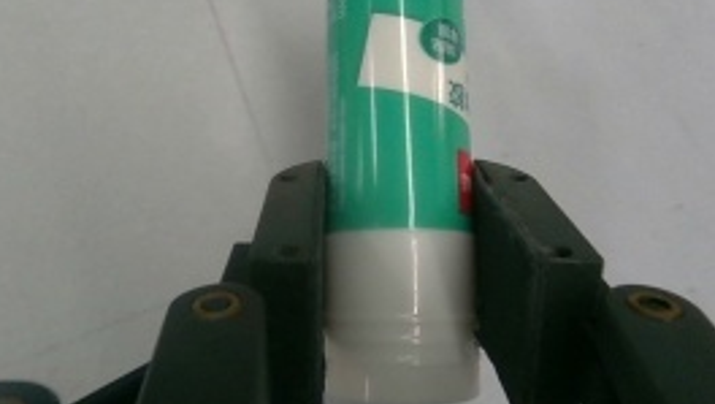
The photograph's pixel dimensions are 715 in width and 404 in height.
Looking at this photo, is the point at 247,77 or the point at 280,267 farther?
the point at 247,77

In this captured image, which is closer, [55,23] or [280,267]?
[280,267]

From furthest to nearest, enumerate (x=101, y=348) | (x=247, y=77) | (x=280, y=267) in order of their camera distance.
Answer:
(x=247, y=77) → (x=101, y=348) → (x=280, y=267)

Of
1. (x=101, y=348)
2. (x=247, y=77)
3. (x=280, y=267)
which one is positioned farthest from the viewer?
(x=247, y=77)

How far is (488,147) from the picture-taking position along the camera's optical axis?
0.160 m

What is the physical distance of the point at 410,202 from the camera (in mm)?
80

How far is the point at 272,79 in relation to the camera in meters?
0.166

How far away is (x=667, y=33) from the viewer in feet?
0.557

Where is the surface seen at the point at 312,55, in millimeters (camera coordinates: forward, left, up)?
(168, 13, 42)

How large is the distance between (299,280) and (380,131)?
0.024m

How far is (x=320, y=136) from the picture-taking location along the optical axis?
0.161 meters

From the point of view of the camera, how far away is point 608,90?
165 millimetres

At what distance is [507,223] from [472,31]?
0.108 m

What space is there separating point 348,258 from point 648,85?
0.409 feet

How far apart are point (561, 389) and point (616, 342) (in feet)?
0.038

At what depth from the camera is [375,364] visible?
7.8 cm

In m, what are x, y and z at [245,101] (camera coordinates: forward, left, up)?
(0.164, 0.032, 0.028)

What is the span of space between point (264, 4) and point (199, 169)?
55mm

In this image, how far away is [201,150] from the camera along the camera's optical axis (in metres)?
0.159

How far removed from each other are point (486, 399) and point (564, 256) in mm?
81

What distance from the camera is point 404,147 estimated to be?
0.081m

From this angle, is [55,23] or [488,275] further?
[55,23]

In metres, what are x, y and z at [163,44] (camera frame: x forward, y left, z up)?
(0.169, 0.057, 0.046)
